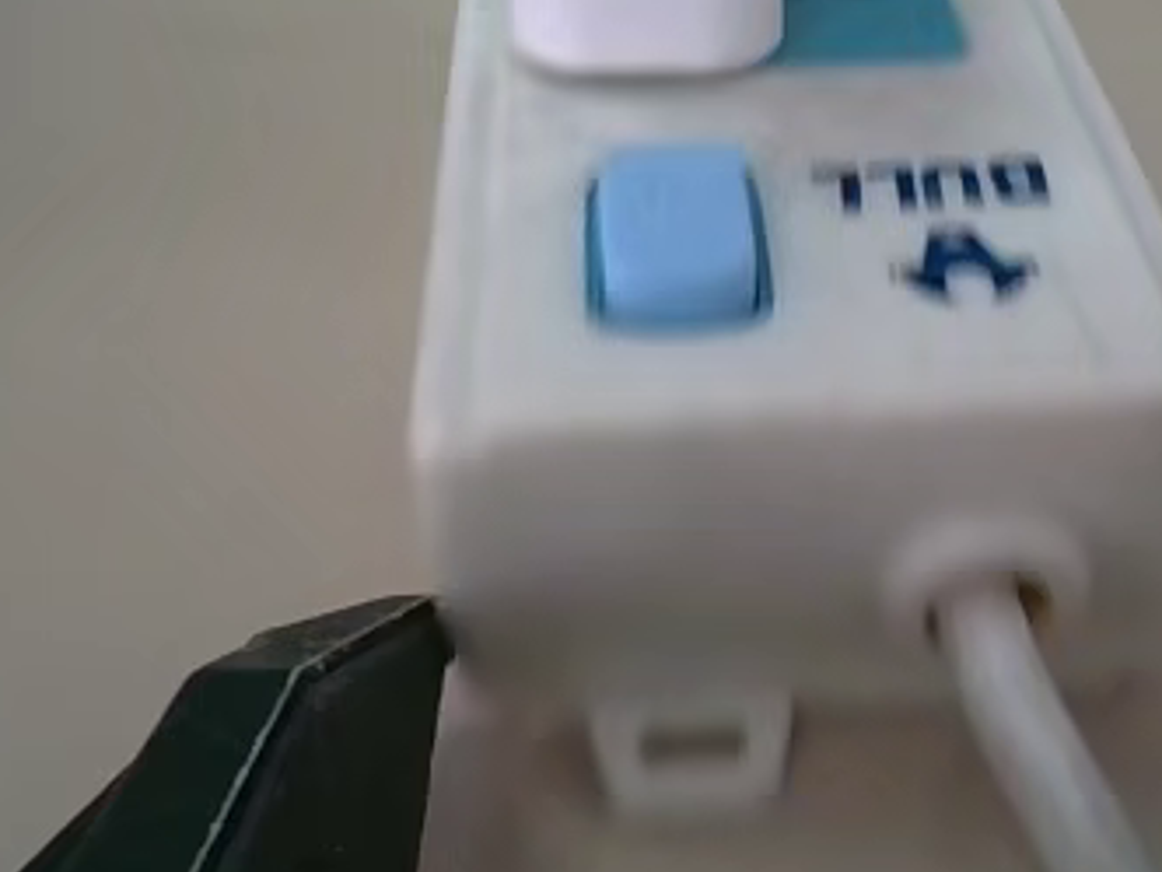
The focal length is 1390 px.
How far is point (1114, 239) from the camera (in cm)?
10.3
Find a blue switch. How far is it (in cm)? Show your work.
Position in the image: (677, 239)
Endpoints: (586, 244), (761, 232)
Apparent size = sqrt((761 - 586)^2 + (244 - 232)^2) = 175 px
Real size: about 1.2 cm
Depth = focal length * real size / apparent size = 1390 * 1.2 / 175 = 9.5 cm
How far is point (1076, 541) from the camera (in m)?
0.100
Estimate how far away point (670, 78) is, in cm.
11.6
